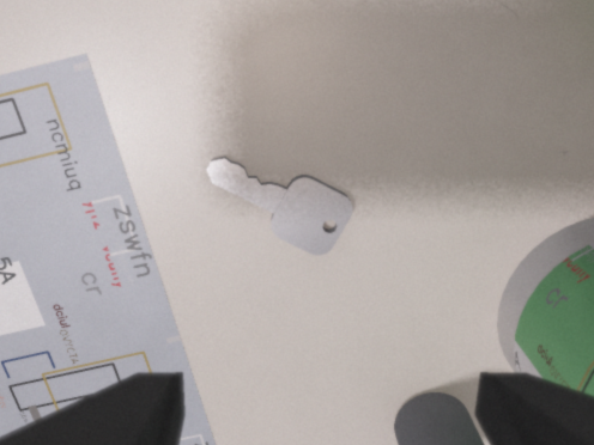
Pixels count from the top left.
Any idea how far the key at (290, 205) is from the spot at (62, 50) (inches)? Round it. 3 in
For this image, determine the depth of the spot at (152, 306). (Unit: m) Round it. 0.19 m
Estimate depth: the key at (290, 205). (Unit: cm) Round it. 18 cm
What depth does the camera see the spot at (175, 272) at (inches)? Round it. 7 in
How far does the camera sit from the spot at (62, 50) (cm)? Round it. 17 cm
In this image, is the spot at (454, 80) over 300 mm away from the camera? no
